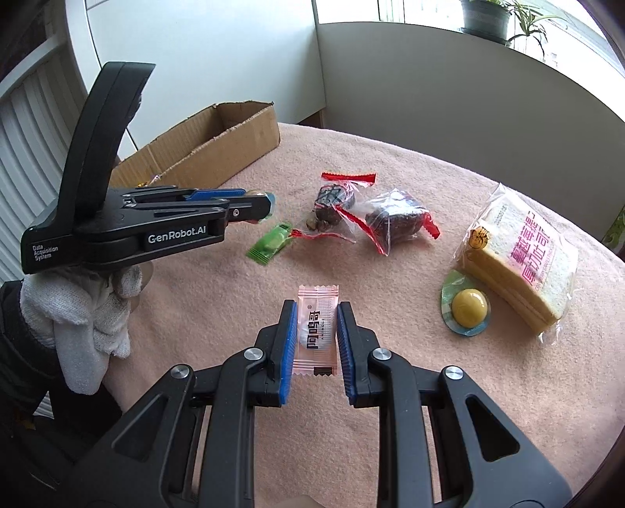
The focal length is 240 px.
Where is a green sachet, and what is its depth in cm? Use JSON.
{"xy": [272, 242], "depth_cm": 20.2}
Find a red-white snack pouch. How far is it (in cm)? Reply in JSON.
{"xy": [317, 302], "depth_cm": 11.6}
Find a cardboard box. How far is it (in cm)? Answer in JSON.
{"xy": [218, 142], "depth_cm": 23.2}
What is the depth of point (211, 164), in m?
0.244
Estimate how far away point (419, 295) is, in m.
0.159
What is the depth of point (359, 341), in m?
0.085
